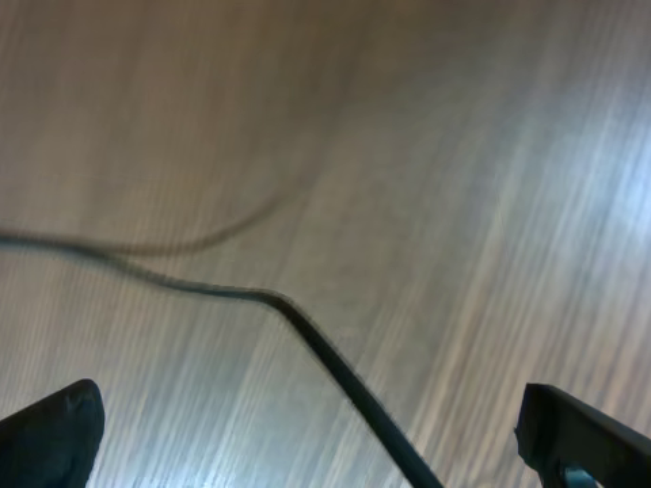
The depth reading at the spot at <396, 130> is 19 centimeters.
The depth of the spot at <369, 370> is 20 centimeters.
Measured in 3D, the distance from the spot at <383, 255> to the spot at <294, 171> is 5 centimeters.
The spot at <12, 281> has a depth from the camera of 19 centimeters.
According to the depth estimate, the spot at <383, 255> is 19 centimeters from the camera.
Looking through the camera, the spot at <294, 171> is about 19 centimeters away.
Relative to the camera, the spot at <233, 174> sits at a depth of 19 centimeters.
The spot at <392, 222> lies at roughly 19 centimeters from the camera.
